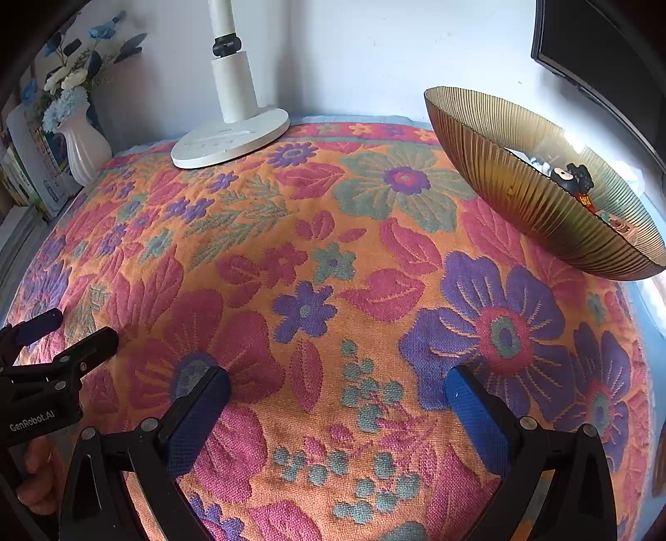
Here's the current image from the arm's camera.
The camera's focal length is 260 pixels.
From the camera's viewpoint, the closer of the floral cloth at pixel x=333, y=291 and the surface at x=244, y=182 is the floral cloth at pixel x=333, y=291.
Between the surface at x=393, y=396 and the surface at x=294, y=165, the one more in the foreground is the surface at x=393, y=396.
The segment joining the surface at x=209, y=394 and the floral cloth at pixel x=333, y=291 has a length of 79 millimeters.
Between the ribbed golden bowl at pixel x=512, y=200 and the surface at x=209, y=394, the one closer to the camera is the surface at x=209, y=394.
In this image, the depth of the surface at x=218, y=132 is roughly 248 millimeters.
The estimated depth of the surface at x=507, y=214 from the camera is 134 millimeters.
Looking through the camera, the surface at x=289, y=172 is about 202 millimeters away.
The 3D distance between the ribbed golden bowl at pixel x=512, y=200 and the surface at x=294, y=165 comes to 180 millimeters.
